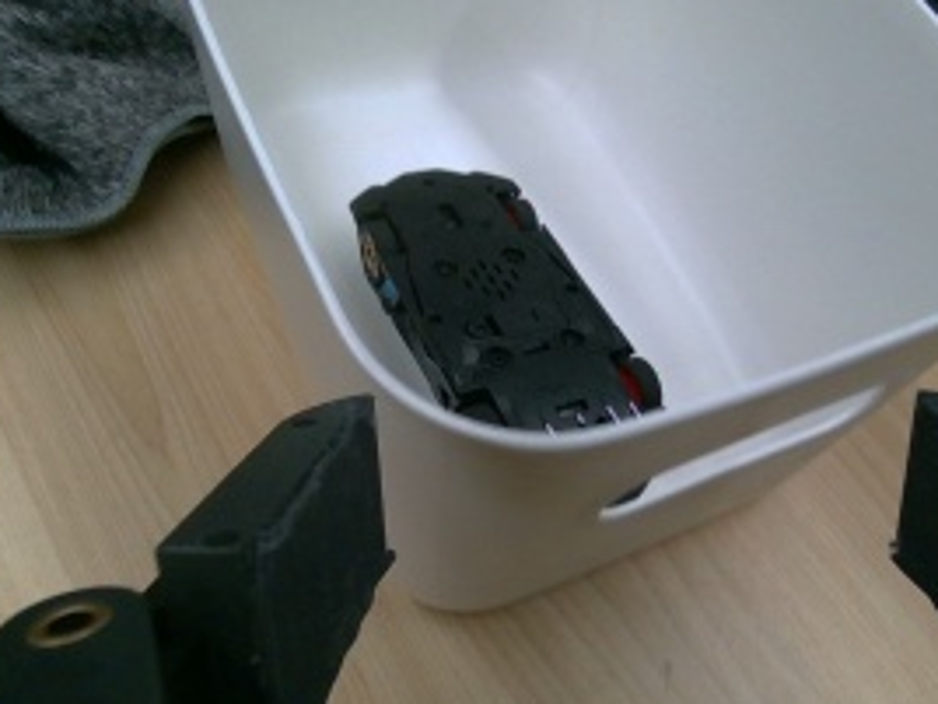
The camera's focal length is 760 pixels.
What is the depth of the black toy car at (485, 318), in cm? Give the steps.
Actual span ≈ 6.3 cm
Endpoints: (421, 367), (565, 260)
Span in pixels = √((565 − 421)² + (367 − 260)²) = 179 px
Distance from the camera = focal length × actual span ÷ span in pixels = 760 × 6.3 ÷ 179 = 26.7 cm
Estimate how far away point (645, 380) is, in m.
0.246
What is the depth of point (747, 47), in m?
0.282
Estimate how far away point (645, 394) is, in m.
0.245
